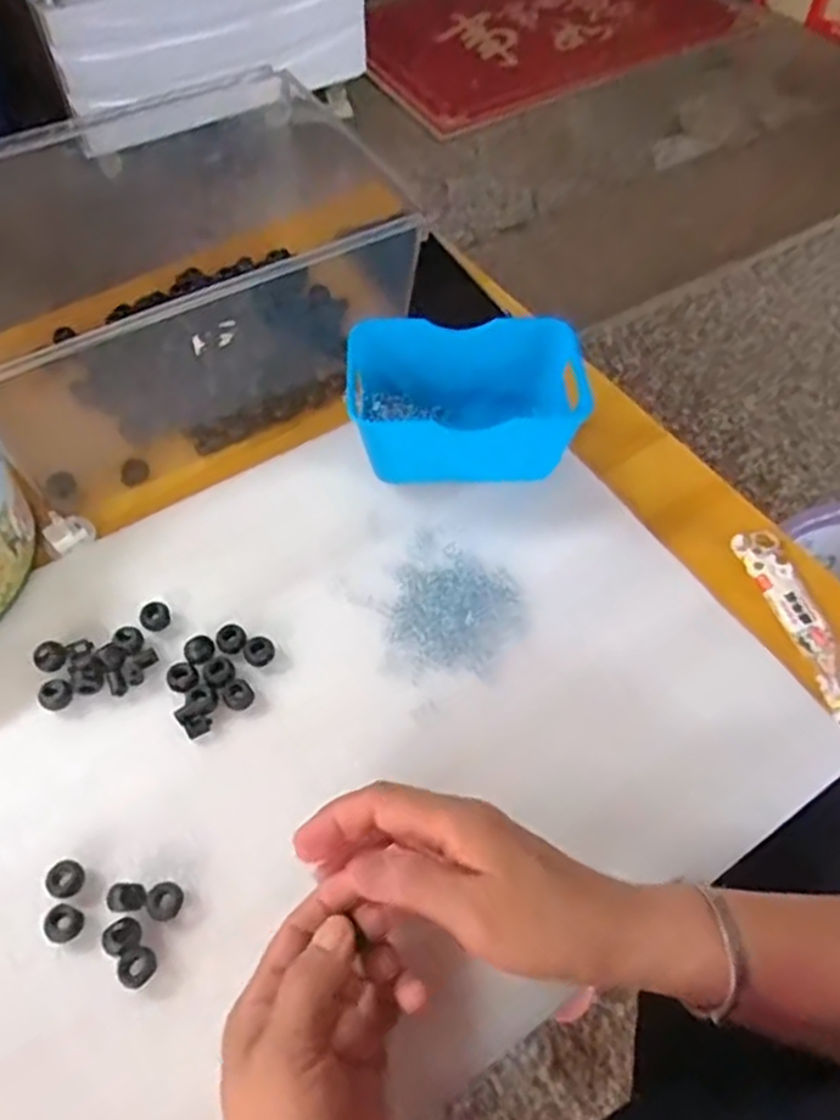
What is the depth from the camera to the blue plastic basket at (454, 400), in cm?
54.2
